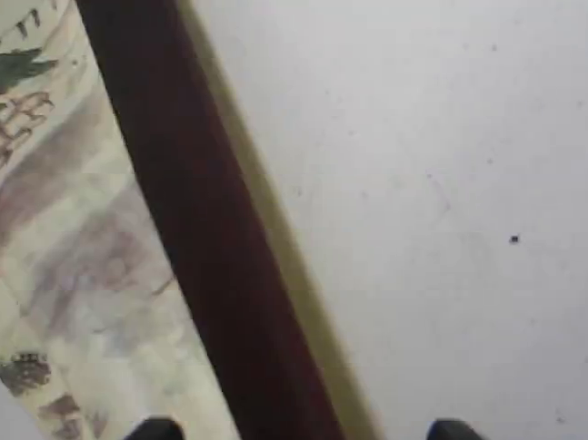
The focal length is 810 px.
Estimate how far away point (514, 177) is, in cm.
12.1
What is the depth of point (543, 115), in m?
0.119
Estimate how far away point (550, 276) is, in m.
0.115
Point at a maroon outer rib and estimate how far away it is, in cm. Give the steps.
Position in the image: (219, 252)
Edges: (202, 341), (291, 307)
Span in pixels = sqrt((291 - 202)^2 + (341 - 307)^2) = 95 px
Real span ≈ 1.7 cm
Distance = focal length * real span / span in pixels = 810 * 1.7 / 95 = 14.5 cm
